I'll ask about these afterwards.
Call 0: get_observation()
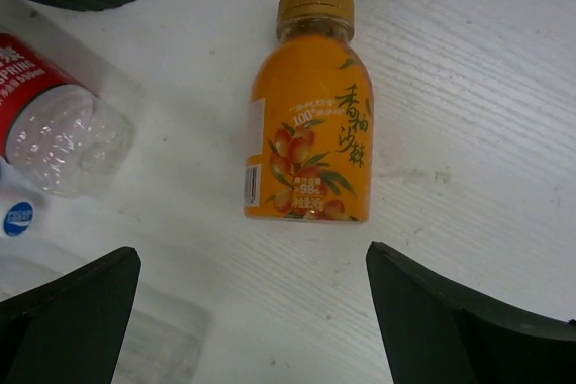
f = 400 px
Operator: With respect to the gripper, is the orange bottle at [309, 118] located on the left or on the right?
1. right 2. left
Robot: 1
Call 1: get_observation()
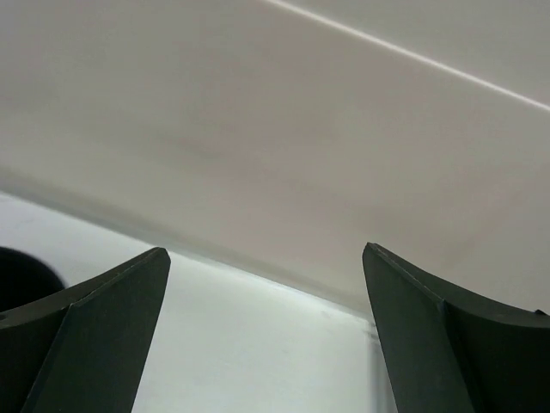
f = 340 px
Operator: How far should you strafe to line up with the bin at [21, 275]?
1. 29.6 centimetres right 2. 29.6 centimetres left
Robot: 2
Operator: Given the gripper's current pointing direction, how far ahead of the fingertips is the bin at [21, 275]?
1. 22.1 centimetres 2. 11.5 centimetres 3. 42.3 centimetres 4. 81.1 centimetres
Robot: 2
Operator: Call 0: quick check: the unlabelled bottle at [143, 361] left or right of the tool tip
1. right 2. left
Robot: 2
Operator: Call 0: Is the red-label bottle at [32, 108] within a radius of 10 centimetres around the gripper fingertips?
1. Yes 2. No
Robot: 2
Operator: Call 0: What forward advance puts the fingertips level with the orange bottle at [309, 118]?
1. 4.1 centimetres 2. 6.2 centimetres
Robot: 2
